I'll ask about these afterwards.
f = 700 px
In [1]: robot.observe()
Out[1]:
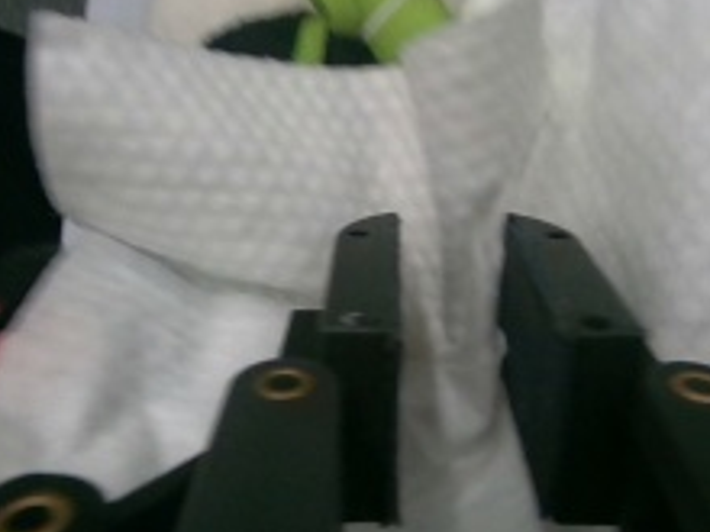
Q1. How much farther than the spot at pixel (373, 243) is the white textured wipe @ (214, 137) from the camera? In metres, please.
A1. 0.040 meters

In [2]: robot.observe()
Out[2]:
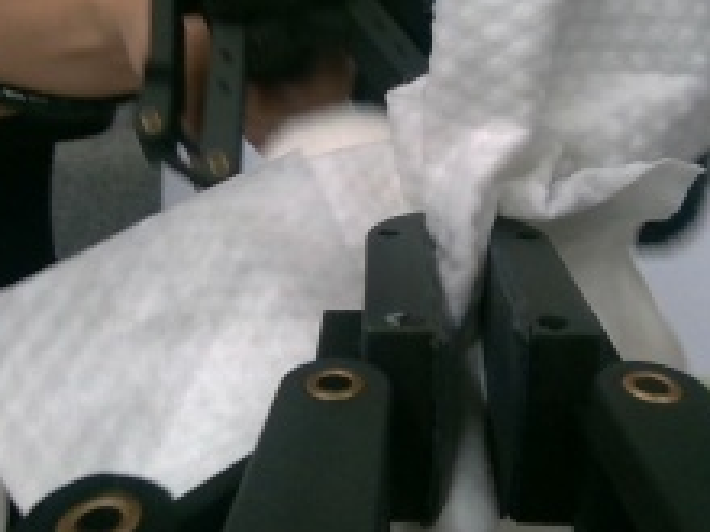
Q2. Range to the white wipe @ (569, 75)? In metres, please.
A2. 0.111 meters

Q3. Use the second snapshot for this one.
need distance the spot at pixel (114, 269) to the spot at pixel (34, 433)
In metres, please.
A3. 0.032 meters

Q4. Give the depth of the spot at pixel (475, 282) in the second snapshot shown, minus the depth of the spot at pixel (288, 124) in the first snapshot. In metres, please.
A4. -0.047 meters

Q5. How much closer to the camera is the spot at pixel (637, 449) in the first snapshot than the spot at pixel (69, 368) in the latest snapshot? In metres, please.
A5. 0.049 meters

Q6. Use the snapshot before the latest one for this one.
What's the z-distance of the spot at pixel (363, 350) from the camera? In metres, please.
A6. 0.079 meters

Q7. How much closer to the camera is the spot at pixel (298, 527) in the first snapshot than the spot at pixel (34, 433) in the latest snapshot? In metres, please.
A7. 0.063 meters

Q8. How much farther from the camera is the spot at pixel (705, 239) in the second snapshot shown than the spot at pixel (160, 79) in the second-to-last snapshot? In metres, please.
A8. 0.246 meters

